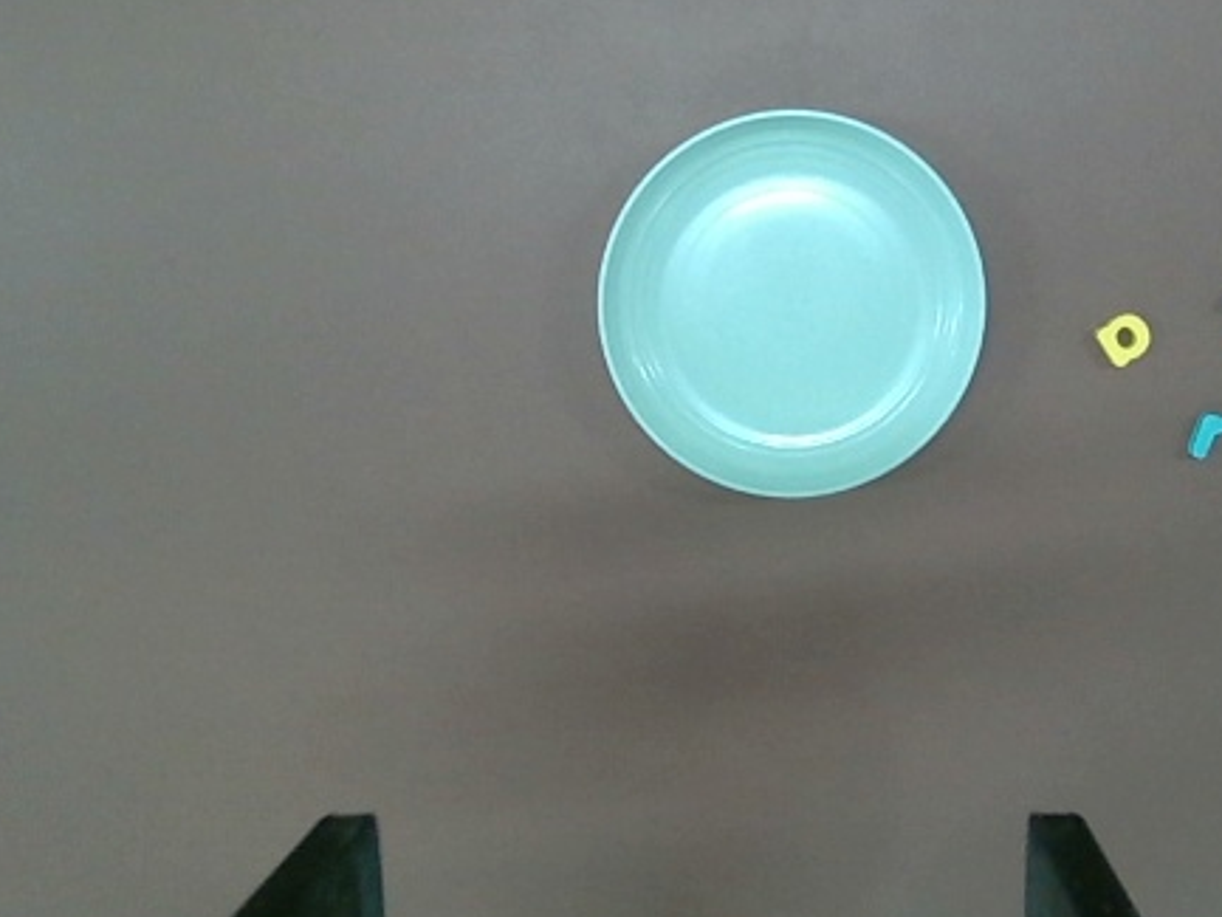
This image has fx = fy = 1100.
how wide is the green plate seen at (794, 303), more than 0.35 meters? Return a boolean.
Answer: false
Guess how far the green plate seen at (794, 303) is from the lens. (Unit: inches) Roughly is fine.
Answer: 23 inches from the camera.
